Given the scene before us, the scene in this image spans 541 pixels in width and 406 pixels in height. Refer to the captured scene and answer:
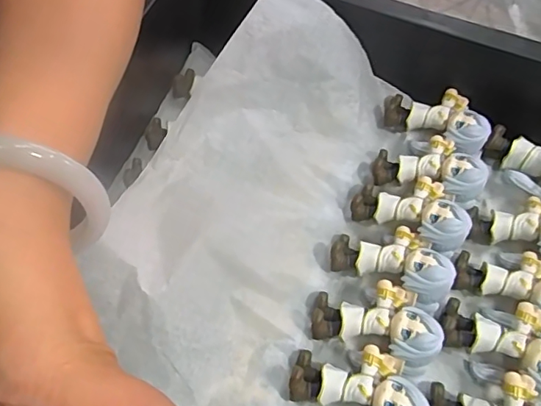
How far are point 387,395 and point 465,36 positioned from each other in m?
0.206

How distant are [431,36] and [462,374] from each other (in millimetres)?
192

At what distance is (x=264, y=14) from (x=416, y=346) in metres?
0.200

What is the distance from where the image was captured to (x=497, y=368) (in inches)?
10.04

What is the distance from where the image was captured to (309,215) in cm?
28.8

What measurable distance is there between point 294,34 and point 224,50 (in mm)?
44

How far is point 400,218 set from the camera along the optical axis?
28.9 centimetres

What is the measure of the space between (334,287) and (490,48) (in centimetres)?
16.8

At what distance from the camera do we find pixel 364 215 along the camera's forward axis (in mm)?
296

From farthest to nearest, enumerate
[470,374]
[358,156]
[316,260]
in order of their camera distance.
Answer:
[358,156]
[316,260]
[470,374]

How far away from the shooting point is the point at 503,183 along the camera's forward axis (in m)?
0.331

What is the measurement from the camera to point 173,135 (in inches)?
11.14

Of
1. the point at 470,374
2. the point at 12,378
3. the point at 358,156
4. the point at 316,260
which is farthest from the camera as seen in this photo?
the point at 358,156

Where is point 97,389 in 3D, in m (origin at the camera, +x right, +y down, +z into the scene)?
(-0.037, 0.040, 0.105)

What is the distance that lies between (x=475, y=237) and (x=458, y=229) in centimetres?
4.2

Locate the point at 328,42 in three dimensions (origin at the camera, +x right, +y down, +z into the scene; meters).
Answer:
(0.035, -0.099, 0.305)

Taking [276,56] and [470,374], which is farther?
[276,56]

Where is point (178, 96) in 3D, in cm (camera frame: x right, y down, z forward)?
(-6.7, -7.8, 35.4)

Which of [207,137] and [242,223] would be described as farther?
[207,137]

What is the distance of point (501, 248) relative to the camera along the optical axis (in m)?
0.305

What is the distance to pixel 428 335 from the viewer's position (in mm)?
247

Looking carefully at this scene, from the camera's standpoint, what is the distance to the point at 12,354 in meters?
0.104

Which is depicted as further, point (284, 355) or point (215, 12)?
point (215, 12)
